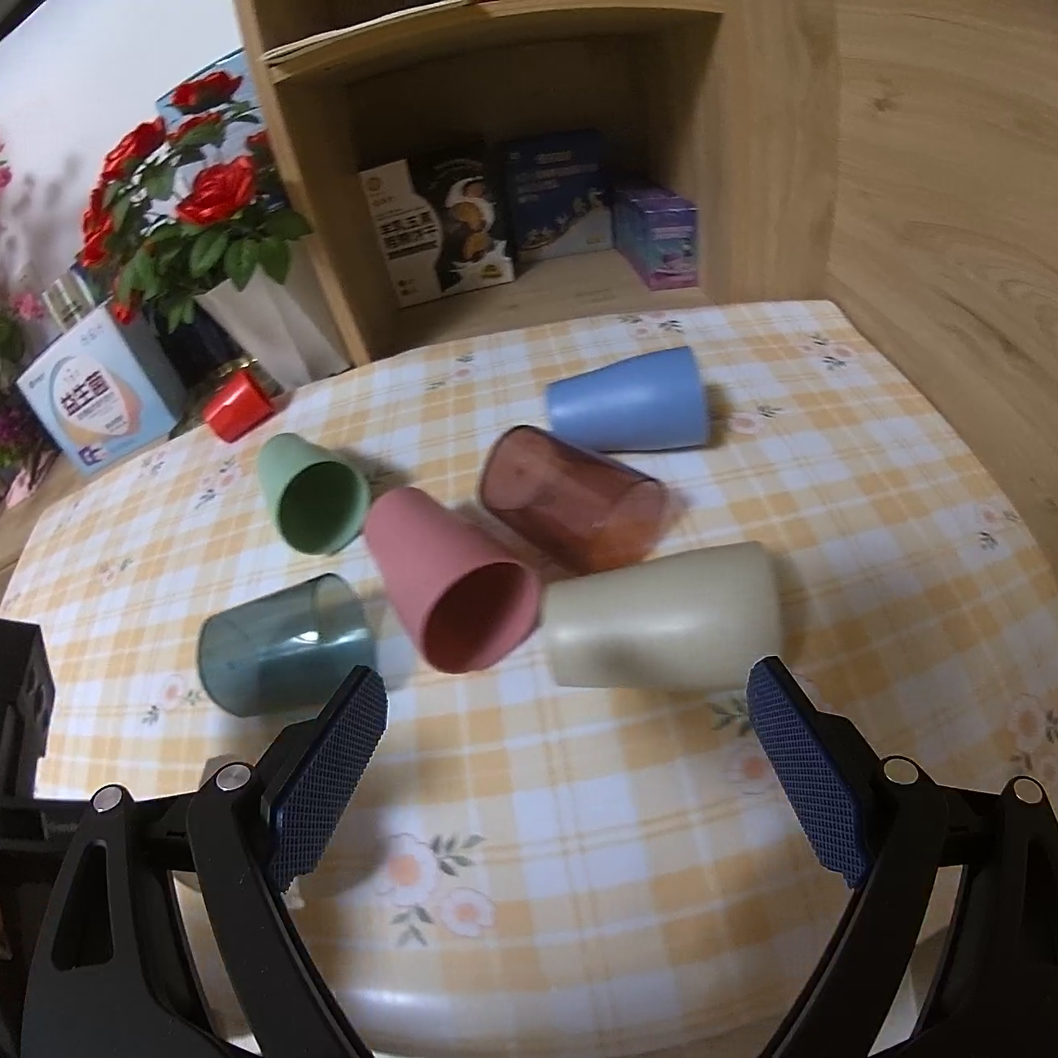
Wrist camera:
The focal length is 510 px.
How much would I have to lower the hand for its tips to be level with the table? ~4.8 in
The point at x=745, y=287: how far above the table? ~0.7 in
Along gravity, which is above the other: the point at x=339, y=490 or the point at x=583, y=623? the point at x=583, y=623
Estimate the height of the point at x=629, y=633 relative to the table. ~2.1 in
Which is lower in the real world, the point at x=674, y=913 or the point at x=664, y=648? the point at x=674, y=913
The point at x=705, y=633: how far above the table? ~2.4 in
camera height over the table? ~9.7 in
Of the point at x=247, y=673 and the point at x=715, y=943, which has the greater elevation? the point at x=247, y=673
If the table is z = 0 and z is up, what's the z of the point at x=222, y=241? ~8.0 in
